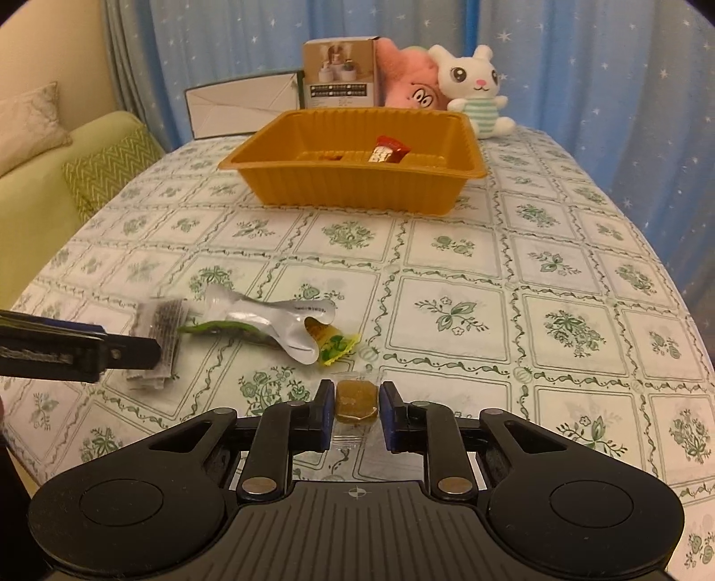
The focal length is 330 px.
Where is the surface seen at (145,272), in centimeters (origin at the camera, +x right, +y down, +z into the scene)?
(-21.8, -3.8, 29.5)

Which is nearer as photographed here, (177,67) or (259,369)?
(259,369)

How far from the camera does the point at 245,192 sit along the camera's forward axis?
0.40m

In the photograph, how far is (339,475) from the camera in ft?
0.53

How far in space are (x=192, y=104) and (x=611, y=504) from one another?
0.81 metres

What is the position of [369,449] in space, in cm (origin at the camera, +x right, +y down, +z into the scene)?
(0.7, 7.6, 17.1)

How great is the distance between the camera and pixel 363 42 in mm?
452

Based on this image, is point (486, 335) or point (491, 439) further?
point (486, 335)

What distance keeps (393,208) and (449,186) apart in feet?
0.22

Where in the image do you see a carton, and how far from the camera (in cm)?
(340, 74), 50.4 cm

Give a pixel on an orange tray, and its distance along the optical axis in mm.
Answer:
(353, 190), 323 mm

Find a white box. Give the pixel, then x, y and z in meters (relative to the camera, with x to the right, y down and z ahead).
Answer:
(241, 105), at (-0.232, -0.412, 0.557)

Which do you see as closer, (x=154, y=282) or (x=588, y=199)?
(x=154, y=282)

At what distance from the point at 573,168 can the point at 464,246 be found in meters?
0.34

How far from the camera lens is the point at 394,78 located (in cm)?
50.9

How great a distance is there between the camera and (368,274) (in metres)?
0.27

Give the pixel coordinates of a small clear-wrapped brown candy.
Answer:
(356,400)

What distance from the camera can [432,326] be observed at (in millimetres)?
230

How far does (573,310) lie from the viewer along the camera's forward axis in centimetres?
23.2

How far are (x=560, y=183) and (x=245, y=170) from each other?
41.7cm

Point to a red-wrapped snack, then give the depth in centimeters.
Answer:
[388, 150], 36.3 centimeters

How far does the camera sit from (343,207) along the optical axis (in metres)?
0.35
